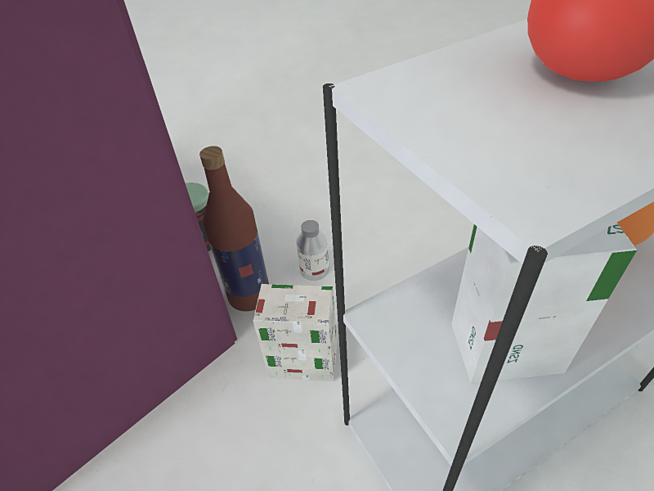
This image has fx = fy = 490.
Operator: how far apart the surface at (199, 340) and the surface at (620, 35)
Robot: 628 mm.
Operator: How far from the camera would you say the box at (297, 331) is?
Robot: 646 mm.
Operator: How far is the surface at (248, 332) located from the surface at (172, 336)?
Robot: 159 mm.
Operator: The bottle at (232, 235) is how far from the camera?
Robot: 704 mm.
